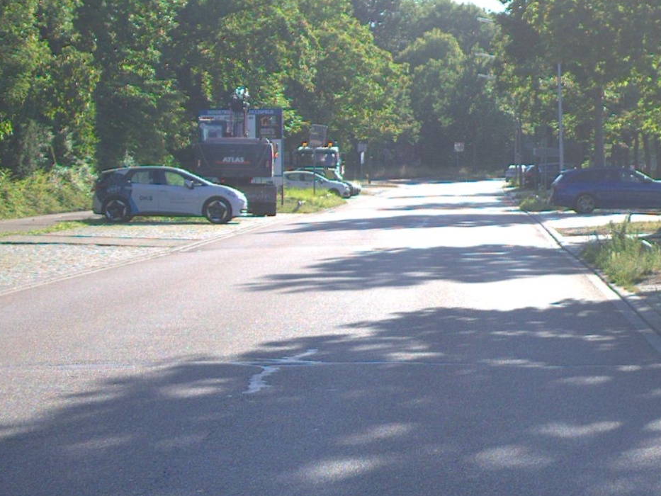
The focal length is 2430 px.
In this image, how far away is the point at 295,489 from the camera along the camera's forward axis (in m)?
11.3

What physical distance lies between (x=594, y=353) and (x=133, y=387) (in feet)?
14.5

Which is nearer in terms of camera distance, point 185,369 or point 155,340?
point 185,369

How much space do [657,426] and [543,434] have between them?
901 millimetres

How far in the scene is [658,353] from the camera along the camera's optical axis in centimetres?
1914

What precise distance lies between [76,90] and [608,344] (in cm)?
4696

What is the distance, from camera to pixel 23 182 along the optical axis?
6860 cm

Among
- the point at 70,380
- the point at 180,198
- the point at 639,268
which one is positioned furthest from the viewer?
the point at 180,198

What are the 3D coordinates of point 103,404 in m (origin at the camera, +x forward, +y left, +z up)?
(15.23, 1.42, -0.97)

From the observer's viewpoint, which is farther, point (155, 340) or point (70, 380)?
point (155, 340)

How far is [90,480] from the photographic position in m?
11.6

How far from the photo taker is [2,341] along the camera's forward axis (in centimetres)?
2117

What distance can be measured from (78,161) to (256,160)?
608 cm

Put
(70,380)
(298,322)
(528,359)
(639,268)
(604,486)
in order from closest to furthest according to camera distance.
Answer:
(604,486) < (70,380) < (528,359) < (298,322) < (639,268)

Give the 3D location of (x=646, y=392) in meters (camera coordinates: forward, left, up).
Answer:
(16.02, -2.09, -0.95)

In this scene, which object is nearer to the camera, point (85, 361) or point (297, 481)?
point (297, 481)

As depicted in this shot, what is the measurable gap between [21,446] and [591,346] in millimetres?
7790

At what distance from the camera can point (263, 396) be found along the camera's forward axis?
51.2 ft

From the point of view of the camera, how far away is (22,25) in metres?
65.2

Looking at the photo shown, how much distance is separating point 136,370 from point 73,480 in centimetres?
608

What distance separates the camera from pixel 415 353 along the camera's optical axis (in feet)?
62.2

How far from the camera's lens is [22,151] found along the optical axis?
63.7m

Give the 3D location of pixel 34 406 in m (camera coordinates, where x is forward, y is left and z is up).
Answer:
(15.30, 1.85, -0.98)
